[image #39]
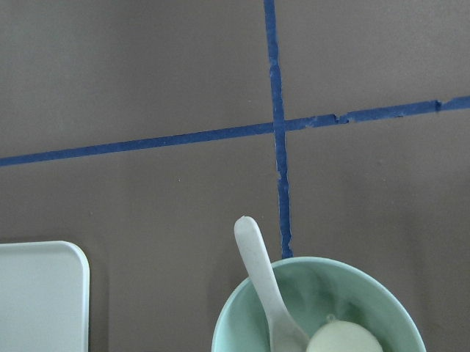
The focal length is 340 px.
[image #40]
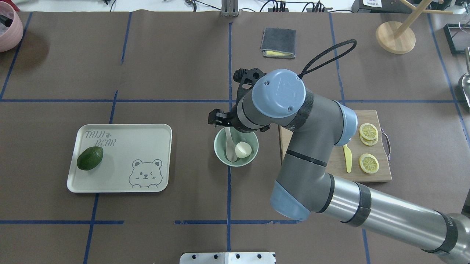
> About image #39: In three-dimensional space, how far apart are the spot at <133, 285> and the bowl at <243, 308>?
12.6 centimeters.
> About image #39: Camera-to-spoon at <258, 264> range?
24.4 centimeters.
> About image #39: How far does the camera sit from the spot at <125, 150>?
34.7 centimeters.
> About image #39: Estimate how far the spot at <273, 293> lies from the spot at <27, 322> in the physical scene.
26.8 centimeters.
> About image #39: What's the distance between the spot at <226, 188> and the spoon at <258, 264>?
8.7 centimeters.
